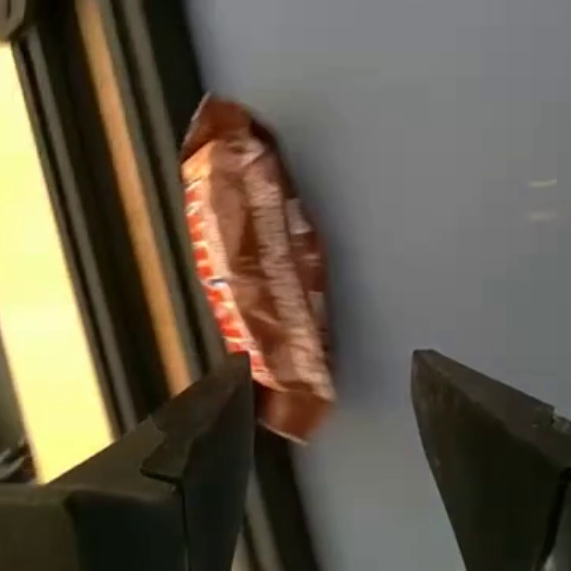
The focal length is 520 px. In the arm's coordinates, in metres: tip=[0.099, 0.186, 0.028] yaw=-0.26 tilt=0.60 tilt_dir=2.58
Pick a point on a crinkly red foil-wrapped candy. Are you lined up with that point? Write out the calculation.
Crinkly red foil-wrapped candy: at (252, 260)
Going straight down, the gripper lands at: (393, 340)
Offset right in the picture ≈ -0.031 m
Offset up in the picture ≈ 0.022 m
Picture right, in the arm's axes = (cos(yaw), sin(yaw)) = (cos(-0.26), sin(-0.26)) = (0.966, -0.257)
Picture up, in the arm's axes = (-sin(yaw), cos(yaw)) = (0.257, 0.966)
Move = offset right * picture right + offset up * picture up = -0.031 * (0.966, -0.257) + 0.022 * (0.257, 0.966) = (-0.024, 0.029) m
Goal = tip + move = (0.099, 0.186) + (-0.024, 0.029) = (0.075, 0.215) m
Length of the move = sqrt((-0.024)^2 + 0.029^2) = 0.038 m
Lined up (within 0.02 m)? 0.038 >= 0.02, so no
